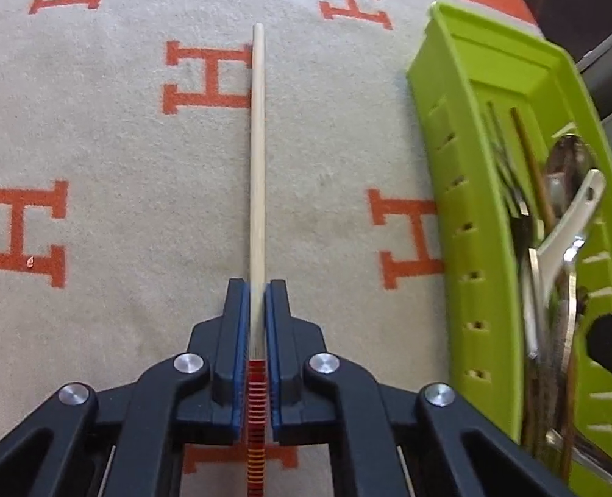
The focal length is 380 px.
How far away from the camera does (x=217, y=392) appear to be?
0.253 feet

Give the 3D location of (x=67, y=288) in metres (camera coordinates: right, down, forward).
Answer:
(-0.089, 0.018, 0.122)

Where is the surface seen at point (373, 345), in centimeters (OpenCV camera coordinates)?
(2.8, 4.0, 14.9)

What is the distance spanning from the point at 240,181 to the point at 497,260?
106 millimetres

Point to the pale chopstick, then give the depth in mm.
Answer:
[256,172], 149 mm

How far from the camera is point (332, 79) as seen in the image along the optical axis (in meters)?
0.17

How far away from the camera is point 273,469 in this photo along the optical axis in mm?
129

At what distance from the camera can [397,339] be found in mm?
153

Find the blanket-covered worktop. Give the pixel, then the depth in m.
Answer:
(86, 172), 0.132 m

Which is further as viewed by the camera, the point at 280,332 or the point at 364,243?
the point at 364,243

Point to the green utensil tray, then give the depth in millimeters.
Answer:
(451, 184), 157 millimeters

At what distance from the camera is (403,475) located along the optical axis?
5.5 centimetres

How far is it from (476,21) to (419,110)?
6.0 cm

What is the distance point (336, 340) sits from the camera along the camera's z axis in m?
0.15

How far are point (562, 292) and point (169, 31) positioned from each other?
24.6cm

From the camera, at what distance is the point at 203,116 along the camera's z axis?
0.15m

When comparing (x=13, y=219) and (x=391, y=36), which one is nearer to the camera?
(x=13, y=219)

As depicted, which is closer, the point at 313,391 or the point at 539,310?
the point at 313,391

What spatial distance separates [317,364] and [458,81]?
12.7cm

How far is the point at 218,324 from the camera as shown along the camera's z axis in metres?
0.10
